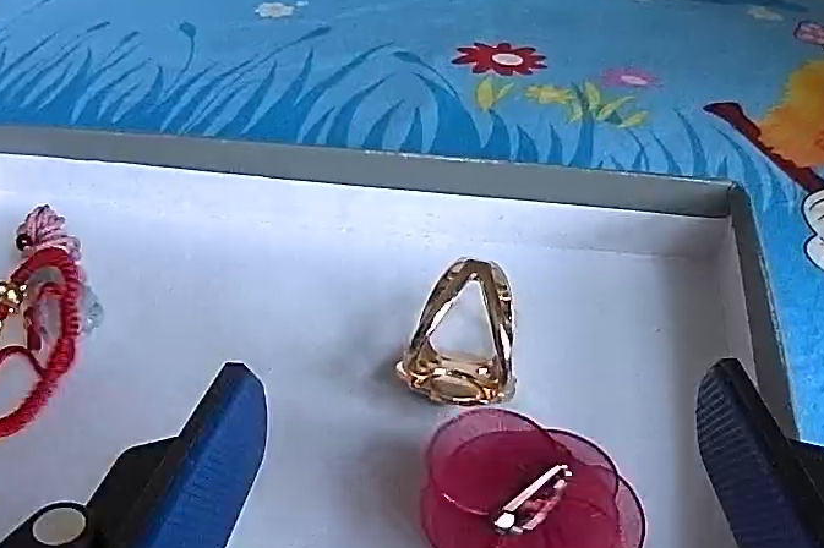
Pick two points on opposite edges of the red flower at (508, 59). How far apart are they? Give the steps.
Actual size ≈ 4.2 cm
Opposite edges: (453, 59), (544, 59)
Apparent size = 544 - 453 = 91 px
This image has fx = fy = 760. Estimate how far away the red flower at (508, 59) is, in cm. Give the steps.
Depth = focal length · actual size / apparent size = 760 · 4.2 / 91 = 35.1 cm
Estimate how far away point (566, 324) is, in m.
0.214
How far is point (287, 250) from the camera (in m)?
0.232
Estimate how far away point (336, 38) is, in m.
0.356
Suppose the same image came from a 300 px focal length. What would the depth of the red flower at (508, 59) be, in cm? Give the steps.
Depth = focal length · actual size / apparent size = 300 · 4.2 / 91 = 13.8 cm
